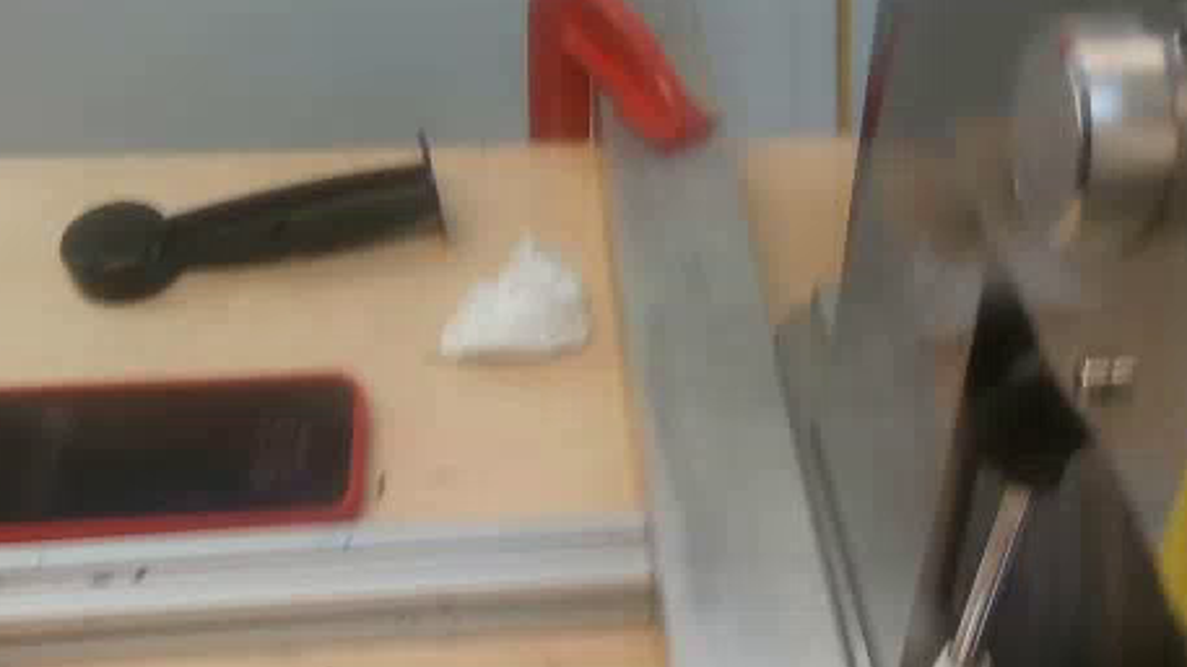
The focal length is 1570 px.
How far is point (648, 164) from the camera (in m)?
0.618
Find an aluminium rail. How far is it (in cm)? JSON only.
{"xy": [177, 580], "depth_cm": 50.3}
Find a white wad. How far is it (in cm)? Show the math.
Location: (520, 307)
Edge pixels: (460, 303), (582, 295)
Size in the image = sqrt((582 - 460)^2 + (303 - 295)^2) = 122 px
Real size ≈ 4.7 cm
Distance from the camera = focal length * real size / size in the image = 1570 * 4.7 / 122 = 60.5 cm
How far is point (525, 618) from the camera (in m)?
0.513
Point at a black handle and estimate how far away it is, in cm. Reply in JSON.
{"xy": [253, 221], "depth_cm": 63.3}
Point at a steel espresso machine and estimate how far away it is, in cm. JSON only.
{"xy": [1125, 278], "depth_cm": 26.5}
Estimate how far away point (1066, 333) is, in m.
0.294
